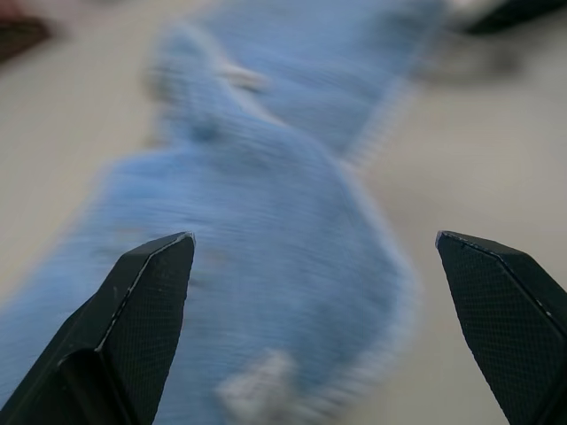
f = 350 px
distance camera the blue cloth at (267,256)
150 millimetres

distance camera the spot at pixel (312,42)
257 millimetres

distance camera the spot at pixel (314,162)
178 millimetres

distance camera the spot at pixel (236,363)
122 millimetres

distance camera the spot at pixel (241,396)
115 millimetres

